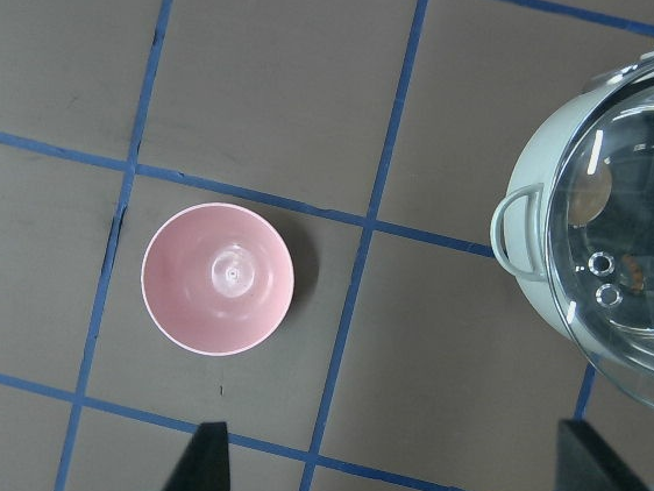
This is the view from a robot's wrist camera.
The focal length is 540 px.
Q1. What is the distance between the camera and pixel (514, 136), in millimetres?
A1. 505mm

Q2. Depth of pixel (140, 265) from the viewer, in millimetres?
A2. 542mm

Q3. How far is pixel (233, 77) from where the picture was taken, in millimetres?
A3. 524mm

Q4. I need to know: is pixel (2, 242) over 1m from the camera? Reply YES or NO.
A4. NO

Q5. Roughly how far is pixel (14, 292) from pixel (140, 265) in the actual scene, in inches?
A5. 5.2in

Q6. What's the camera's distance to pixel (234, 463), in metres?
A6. 0.543m

